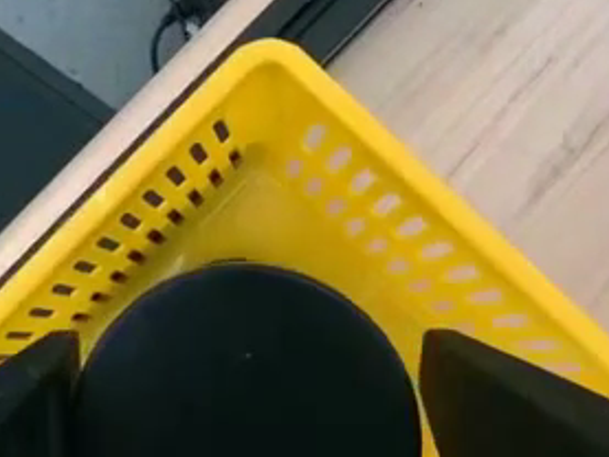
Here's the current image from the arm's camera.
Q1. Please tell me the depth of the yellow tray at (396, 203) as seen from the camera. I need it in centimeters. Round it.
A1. approx. 15 cm

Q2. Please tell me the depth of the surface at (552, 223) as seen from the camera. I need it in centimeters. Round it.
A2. approx. 19 cm

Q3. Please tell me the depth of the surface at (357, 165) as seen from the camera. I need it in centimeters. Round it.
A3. approx. 15 cm

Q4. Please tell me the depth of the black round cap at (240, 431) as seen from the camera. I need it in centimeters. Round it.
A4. approx. 9 cm

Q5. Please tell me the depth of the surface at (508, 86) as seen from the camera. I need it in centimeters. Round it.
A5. approx. 19 cm

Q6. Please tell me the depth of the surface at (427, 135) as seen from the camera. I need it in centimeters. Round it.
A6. approx. 19 cm

